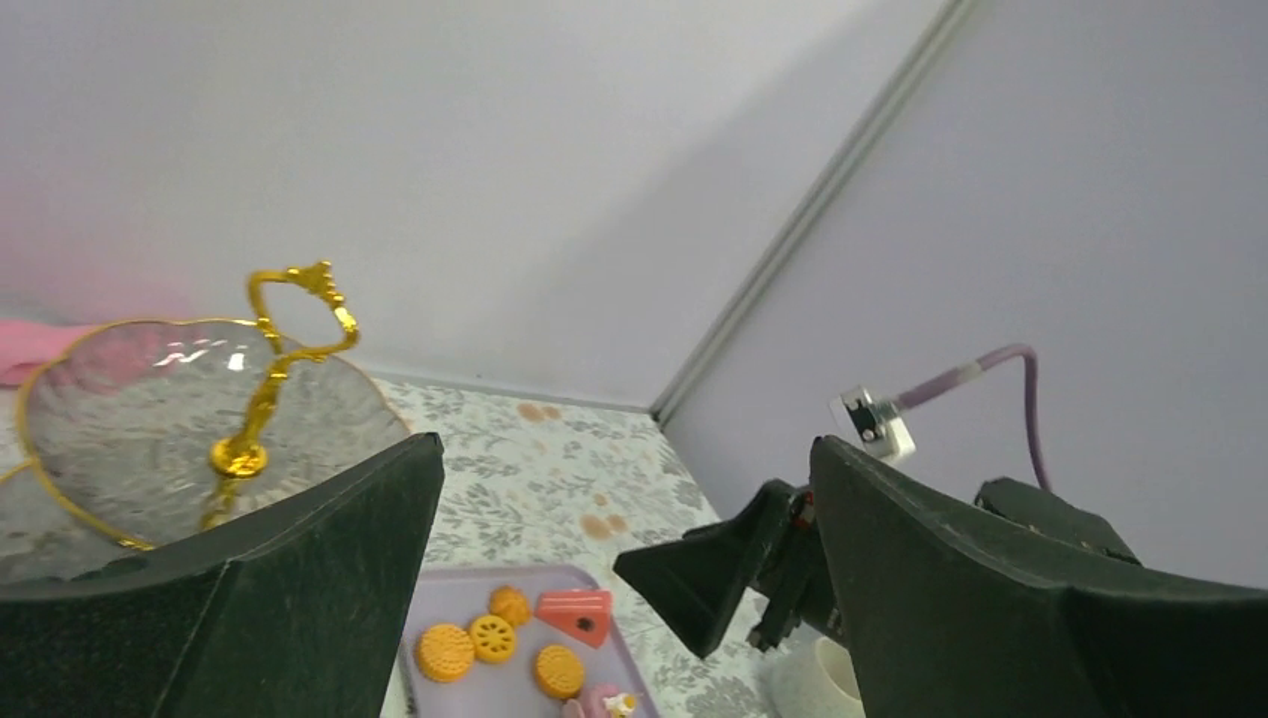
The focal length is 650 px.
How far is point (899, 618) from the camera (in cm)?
10.0
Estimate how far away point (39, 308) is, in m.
0.57
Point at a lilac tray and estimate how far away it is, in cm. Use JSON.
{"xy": [495, 691], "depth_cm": 53.0}
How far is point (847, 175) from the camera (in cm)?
94.3
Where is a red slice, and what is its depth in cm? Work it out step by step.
Location: (574, 609)
Opposite edges: (539, 618), (610, 618)
Apparent size = 610 - 539 = 71 px
Actual size ≈ 6.9 cm
Distance = focal length × actual size / apparent size = 650 × 6.9 / 71 = 63.2 cm
